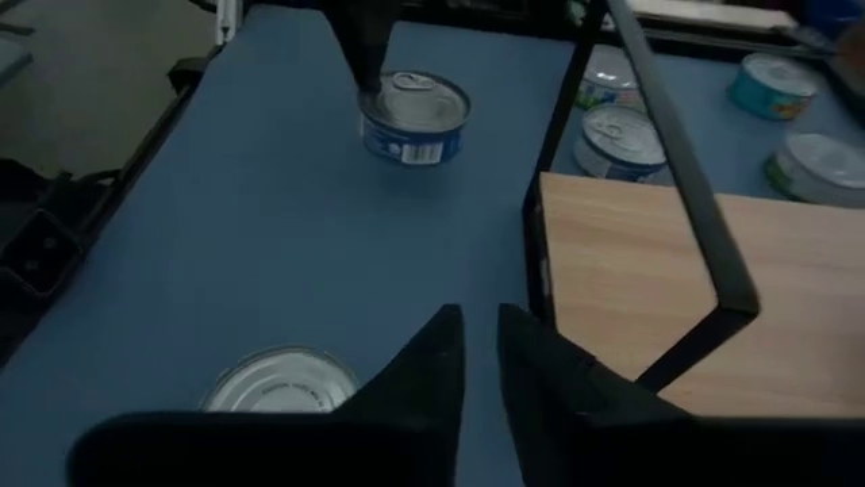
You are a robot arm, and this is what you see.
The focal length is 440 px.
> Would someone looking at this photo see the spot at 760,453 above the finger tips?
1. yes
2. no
2
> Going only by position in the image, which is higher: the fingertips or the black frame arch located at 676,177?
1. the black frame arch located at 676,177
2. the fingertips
1
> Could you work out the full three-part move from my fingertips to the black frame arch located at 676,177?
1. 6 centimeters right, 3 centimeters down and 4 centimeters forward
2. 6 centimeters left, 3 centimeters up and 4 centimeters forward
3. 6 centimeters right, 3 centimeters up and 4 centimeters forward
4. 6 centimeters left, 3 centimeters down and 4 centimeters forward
3
